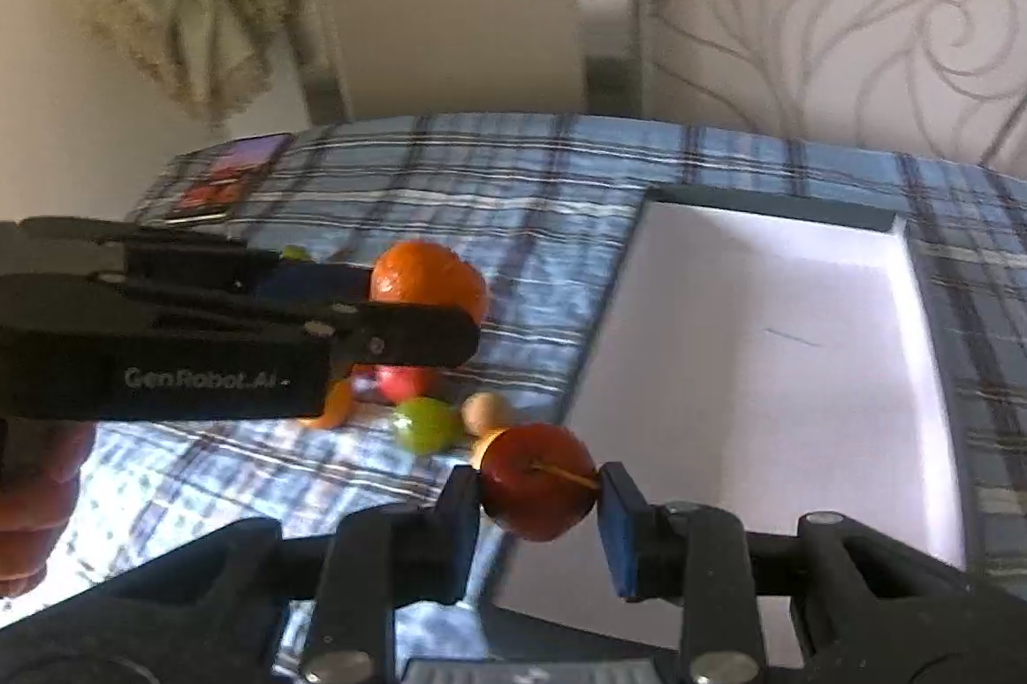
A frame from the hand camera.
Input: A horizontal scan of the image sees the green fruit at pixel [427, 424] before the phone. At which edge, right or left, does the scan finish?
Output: left
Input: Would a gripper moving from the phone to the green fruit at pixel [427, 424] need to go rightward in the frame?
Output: yes
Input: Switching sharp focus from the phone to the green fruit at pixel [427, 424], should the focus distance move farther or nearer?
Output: nearer
